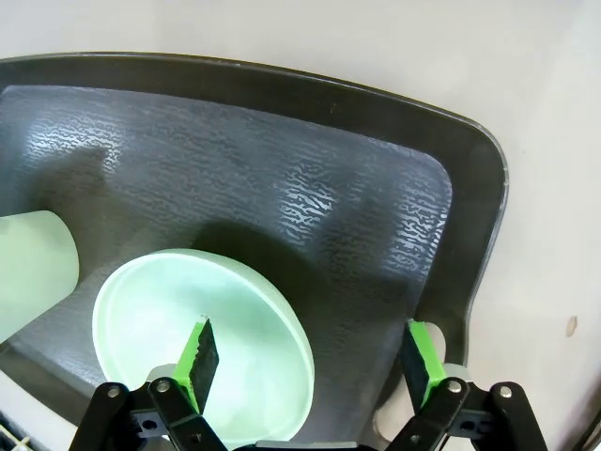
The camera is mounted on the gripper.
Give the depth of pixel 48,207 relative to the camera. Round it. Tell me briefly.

Depth: 20 centimetres.

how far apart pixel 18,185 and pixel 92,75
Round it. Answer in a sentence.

That's roughly 12 centimetres.

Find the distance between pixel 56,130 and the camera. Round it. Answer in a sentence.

Pixel 56,130 sits about 19 centimetres away.

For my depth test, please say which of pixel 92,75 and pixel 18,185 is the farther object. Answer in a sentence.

The farther one is pixel 18,185.

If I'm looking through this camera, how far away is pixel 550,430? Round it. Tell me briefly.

19 centimetres, roughly.

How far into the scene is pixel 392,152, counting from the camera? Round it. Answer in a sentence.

The camera is 16 centimetres from pixel 392,152.

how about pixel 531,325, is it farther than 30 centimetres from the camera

no

